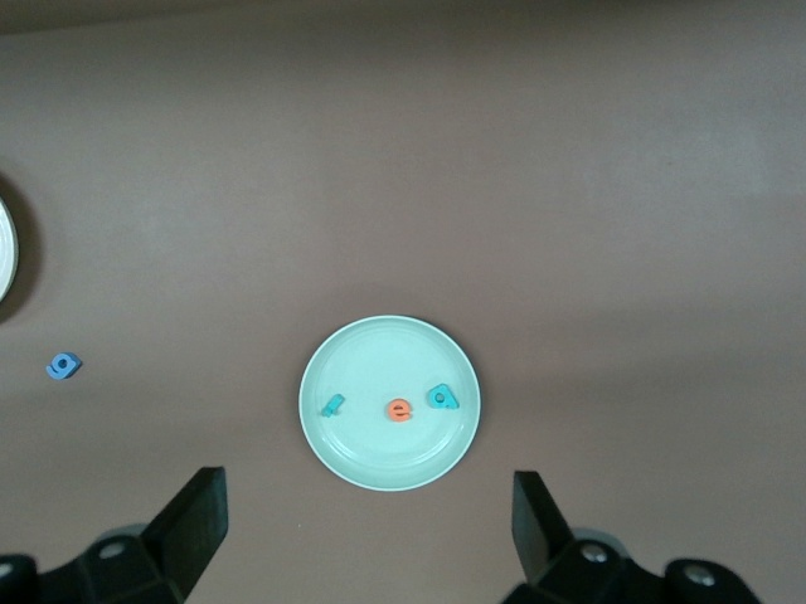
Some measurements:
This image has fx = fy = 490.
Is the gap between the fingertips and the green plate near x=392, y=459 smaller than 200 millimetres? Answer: no
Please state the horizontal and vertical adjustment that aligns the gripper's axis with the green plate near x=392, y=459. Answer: left by 1 millimetre, then down by 164 millimetres
